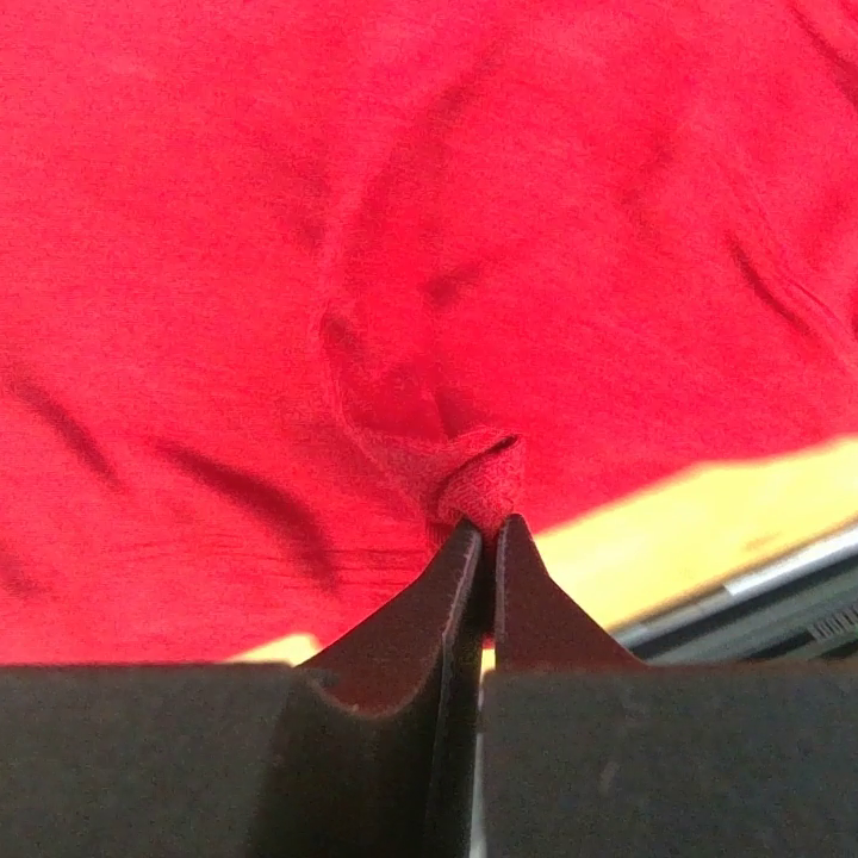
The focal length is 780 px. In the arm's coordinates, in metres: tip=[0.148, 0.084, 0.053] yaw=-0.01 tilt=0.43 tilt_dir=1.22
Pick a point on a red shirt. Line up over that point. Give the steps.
Red shirt: pixel (204, 269)
Where the gripper would land: (484, 490)
Gap right in the picture: about -0.053 m
Gap up in the picture: about 0.045 m
Picture right, in the arm's axes = (cos(yaw), sin(yaw)) = (cos(-0.01), sin(-0.01)) = (1.000, -0.010)
Picture up, in the arm's axes = (-sin(yaw), cos(yaw)) = (0.010, 1.000)
Move = gap right * picture right + gap up * picture up = -0.053 * (1.000, -0.010) + 0.045 * (0.010, 1.000) = (-0.053, 0.046) m
New position = tip + move = (0.148, 0.084) + (-0.053, 0.046) = (0.095, 0.130) m
Distance to move = sqrt((-0.053)^2 + 0.046^2) = 0.070 m
Lined up before the move (within 0.02 m)? 0.070 >= 0.02, so no
